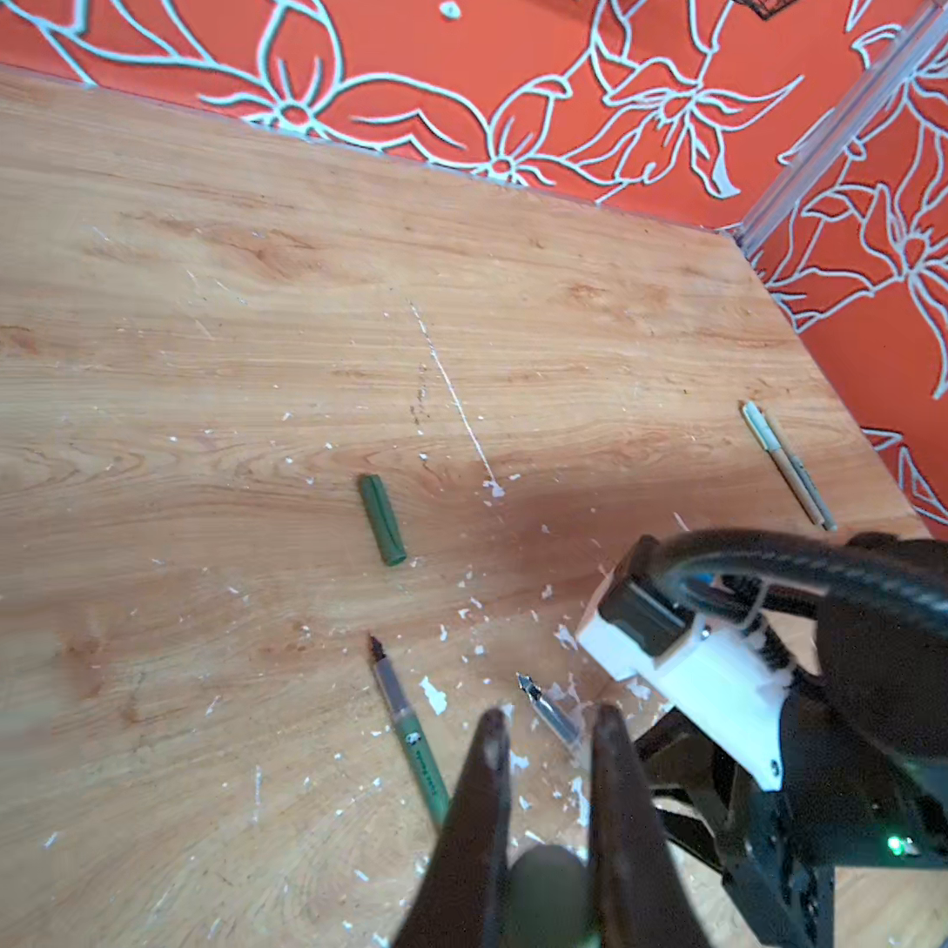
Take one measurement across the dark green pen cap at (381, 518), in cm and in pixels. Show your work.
Physical size ≈ 5.8 cm
Endpoints: (367, 474), (397, 564)
Size in the image = √((397 − 367)² + (564 − 474)²) = 95 px
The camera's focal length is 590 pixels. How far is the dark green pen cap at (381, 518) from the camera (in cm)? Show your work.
Distance from the camera = focal length × physical size ÷ size in the image = 590 × 5.8 ÷ 95 = 36.0 cm
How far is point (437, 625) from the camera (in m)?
0.355
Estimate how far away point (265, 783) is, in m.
0.275
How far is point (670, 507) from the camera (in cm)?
50.6
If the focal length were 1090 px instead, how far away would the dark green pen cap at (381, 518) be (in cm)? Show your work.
Distance from the camera = focal length × physical size ÷ size in the image = 1090 × 5.8 ÷ 95 = 66.5 cm
